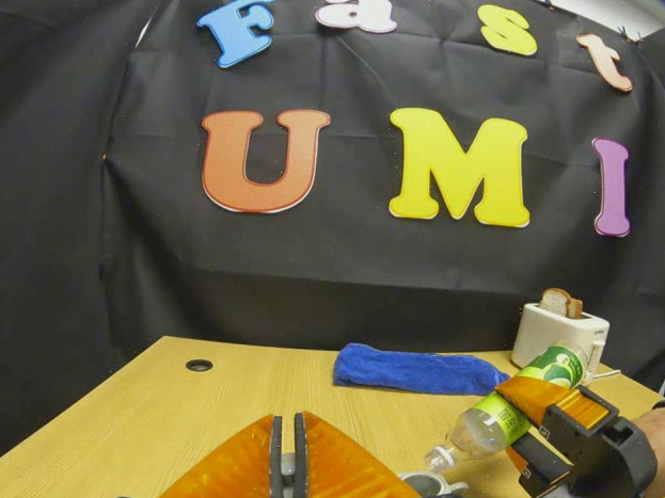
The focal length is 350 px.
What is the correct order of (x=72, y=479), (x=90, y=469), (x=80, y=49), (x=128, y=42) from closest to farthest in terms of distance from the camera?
(x=72, y=479) < (x=90, y=469) < (x=80, y=49) < (x=128, y=42)

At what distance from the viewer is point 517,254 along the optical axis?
70.3 centimetres

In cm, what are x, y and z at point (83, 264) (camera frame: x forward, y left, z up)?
(64.4, 57.7, -3.1)

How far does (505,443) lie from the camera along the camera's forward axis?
0.20m

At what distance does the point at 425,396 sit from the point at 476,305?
284 millimetres

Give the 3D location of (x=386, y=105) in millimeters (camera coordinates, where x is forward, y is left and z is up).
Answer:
(744, -139, 390)

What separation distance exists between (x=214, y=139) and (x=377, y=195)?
1.382 ft

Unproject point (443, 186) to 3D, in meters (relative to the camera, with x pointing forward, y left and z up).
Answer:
(0.723, -0.249, 0.161)

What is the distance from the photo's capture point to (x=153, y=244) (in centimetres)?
73.3

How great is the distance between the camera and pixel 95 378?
0.64 meters

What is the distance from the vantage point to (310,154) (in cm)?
75.5

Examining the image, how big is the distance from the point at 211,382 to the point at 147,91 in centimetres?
85.1

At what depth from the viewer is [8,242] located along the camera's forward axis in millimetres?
454

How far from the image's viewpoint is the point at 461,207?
2.356ft

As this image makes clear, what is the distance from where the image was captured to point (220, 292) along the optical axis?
72.7 cm

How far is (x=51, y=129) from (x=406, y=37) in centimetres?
92.5

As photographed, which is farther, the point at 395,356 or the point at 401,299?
the point at 401,299

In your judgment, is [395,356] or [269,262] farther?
[269,262]

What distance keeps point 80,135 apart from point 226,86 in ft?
1.32

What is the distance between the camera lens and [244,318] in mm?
729

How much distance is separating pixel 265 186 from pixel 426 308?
47.1 centimetres

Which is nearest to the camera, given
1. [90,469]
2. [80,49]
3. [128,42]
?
[90,469]

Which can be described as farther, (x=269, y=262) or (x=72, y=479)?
(x=269, y=262)
